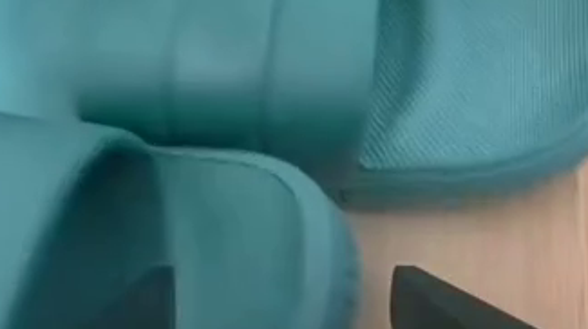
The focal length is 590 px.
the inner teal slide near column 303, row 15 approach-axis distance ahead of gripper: 0.051 m
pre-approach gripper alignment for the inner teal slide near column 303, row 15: 0.006 m right, then 0.045 m up
